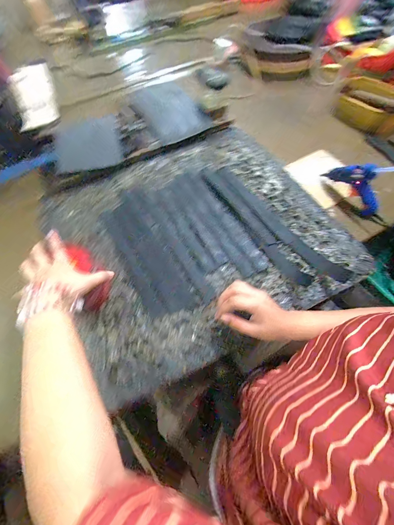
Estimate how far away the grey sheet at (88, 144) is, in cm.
63.9
